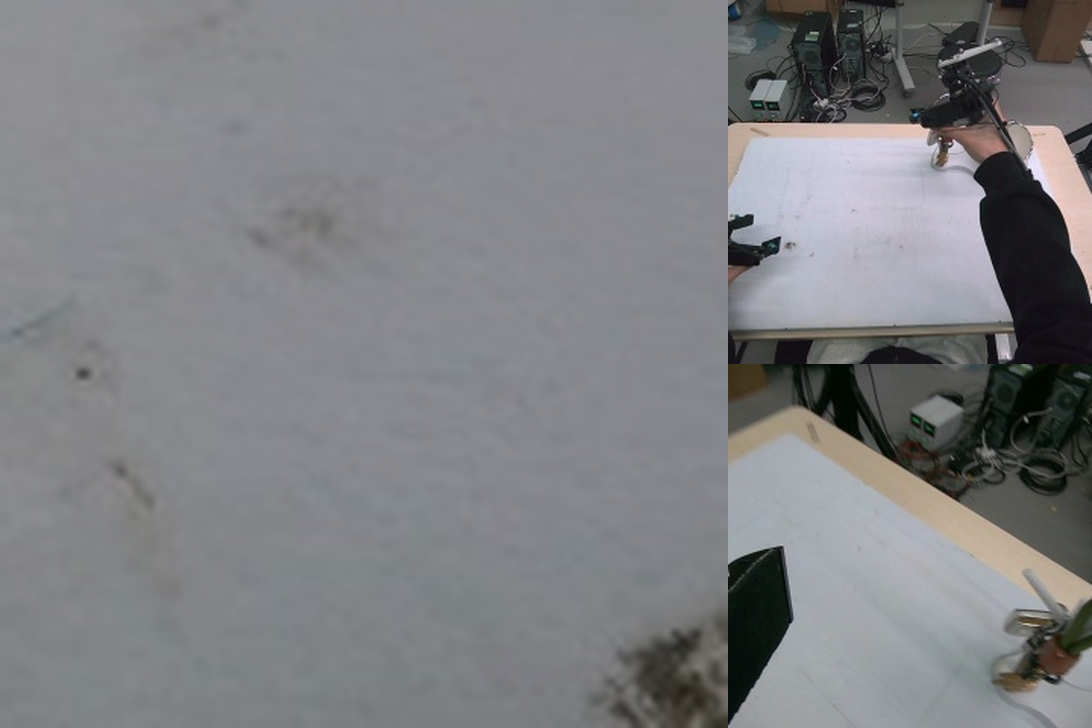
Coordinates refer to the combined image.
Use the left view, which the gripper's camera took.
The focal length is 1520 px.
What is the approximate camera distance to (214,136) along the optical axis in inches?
7.88

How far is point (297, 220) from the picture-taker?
0.631ft

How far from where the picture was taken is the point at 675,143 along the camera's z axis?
8.19 inches

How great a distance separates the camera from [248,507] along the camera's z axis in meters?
0.164

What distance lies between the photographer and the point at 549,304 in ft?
0.613

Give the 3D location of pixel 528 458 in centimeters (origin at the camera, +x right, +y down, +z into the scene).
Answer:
(1.9, 1.1, 17.2)

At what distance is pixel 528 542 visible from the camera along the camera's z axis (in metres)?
0.164

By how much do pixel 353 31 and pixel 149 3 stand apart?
0.029 metres

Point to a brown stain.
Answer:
[717, 696]

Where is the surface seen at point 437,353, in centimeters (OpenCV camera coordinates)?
(0.9, -0.1, 18.0)

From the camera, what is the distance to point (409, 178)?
0.651 feet

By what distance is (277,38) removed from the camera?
8.45 inches

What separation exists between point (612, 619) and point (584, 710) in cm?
1.1

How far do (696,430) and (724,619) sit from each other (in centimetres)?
2.5
